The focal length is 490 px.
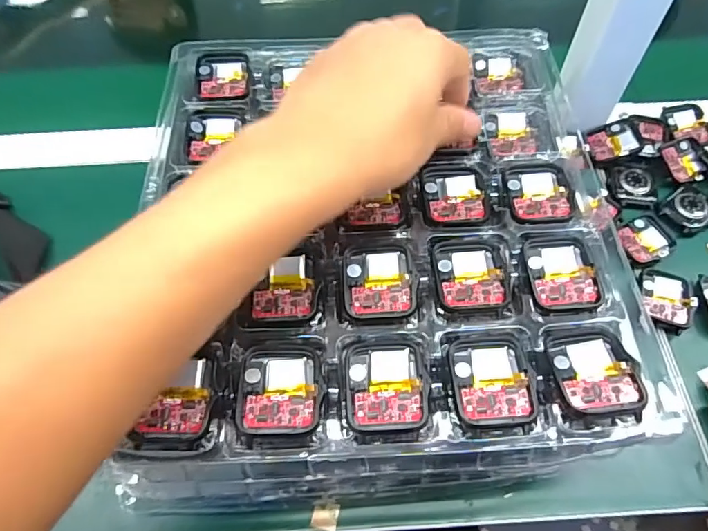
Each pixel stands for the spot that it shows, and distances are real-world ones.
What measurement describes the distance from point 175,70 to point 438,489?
0.324 metres

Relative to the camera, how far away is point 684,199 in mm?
383

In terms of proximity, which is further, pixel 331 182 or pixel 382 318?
pixel 382 318

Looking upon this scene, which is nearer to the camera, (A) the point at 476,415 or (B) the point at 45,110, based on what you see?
(A) the point at 476,415

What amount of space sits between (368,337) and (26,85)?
139.3 centimetres

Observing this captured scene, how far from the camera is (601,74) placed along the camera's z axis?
0.373m

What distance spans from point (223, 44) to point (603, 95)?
301 millimetres

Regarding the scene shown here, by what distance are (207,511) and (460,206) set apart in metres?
0.234

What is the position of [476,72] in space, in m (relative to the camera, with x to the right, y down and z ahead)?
(0.088, -0.138, 0.346)

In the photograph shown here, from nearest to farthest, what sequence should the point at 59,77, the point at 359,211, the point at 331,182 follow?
1. the point at 331,182
2. the point at 359,211
3. the point at 59,77

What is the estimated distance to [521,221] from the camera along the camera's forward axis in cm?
27.3

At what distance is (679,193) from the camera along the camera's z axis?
1.270 ft

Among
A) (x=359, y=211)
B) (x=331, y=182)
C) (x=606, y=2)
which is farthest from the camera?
(x=606, y=2)

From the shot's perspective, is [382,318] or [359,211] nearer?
[382,318]

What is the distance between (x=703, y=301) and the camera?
1.108 ft

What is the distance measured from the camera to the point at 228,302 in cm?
19.7

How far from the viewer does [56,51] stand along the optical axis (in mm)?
1239

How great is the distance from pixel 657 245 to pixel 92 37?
1382mm

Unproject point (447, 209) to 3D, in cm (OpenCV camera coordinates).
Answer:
(5.4, -3.2, 27.7)

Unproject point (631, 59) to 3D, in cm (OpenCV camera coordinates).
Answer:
(21.3, -15.8, 36.6)

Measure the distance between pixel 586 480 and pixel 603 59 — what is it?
297 millimetres

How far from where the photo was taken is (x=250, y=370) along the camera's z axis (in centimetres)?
22.8

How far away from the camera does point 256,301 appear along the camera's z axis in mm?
250
